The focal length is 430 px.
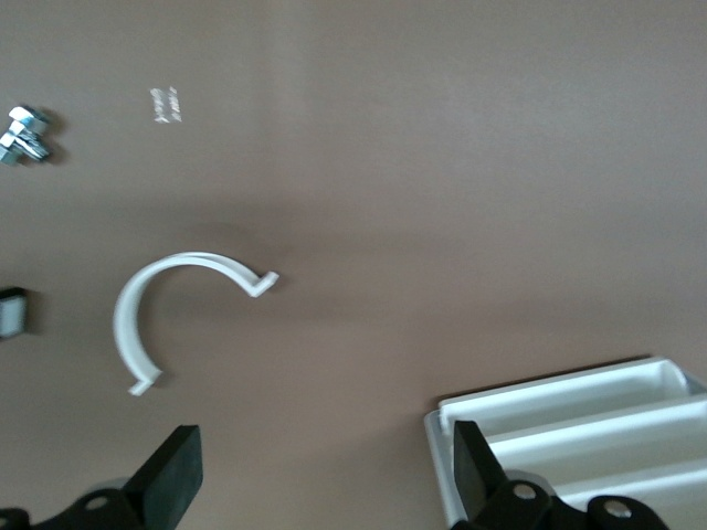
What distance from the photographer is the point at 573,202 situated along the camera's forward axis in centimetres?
43.1

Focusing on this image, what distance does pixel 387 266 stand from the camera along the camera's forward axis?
0.444m

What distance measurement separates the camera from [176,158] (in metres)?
0.412

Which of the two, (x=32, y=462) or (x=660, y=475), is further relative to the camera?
(x=32, y=462)

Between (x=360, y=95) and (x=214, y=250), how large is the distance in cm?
20.9

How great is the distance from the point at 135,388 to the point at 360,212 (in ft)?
0.983

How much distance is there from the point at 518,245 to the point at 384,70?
219mm

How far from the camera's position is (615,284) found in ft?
1.491

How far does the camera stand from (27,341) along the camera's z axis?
45.5 centimetres

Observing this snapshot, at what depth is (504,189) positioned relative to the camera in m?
0.427

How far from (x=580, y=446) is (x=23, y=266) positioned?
1.912 ft

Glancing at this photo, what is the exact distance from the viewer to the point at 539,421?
46.5 centimetres

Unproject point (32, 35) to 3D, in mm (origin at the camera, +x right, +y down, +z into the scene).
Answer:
(-291, -210, 382)

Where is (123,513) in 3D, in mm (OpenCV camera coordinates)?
(-54, 57, 98)

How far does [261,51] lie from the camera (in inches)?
15.34

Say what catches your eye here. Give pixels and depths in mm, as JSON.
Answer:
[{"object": "white C-shaped clip", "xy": [127, 320], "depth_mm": 439}]

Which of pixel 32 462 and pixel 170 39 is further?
pixel 32 462

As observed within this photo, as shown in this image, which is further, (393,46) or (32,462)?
(32,462)
